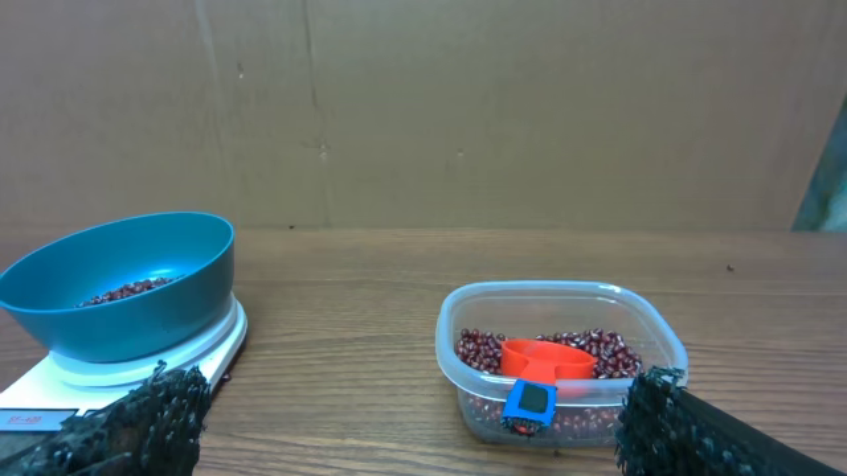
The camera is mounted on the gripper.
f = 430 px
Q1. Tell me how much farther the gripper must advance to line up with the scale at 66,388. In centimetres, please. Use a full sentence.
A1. Moving straight along its axis, the tool tip reaches the level of the scale at 66,388 after 17.4 cm.

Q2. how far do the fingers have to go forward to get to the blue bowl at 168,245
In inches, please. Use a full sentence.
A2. The forward distance from the fingertips along the approach axis to the blue bowl at 168,245 is 12.3 in.

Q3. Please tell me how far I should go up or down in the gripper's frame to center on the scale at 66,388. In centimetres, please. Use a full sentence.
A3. For the arm to point straight at the scale at 66,388, its up/down shift in the gripper's own frame is 16.9 cm down.

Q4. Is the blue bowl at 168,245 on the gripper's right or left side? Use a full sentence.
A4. Relative to the gripper, the blue bowl at 168,245 is on the left.

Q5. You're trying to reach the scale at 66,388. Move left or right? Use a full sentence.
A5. In this image, the scale at 66,388 sits on the gripper's left.

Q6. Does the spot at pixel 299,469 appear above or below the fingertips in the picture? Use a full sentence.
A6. In the picture, the spot at pixel 299,469 is below the fingertips.

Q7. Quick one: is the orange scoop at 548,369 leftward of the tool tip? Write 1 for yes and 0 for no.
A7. 0

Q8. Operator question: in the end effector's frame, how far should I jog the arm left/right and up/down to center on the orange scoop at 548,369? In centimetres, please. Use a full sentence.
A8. Aligning the claw with the orange scoop at 548,369 in gripper coordinates takes 7.7 cm to the right and 11.0 cm down.

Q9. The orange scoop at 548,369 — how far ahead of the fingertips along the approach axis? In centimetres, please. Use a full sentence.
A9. The forward offset of the orange scoop at 548,369 from the gripper's fingertips along the tool axis is 13.1 cm.

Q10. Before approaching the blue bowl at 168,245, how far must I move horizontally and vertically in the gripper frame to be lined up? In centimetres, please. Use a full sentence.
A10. To center the blue bowl at 168,245 on the tool axis, the gripper moves 25.5 cm to the left and 11.5 cm down.

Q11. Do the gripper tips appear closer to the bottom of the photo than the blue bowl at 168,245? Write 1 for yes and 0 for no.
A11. 1.

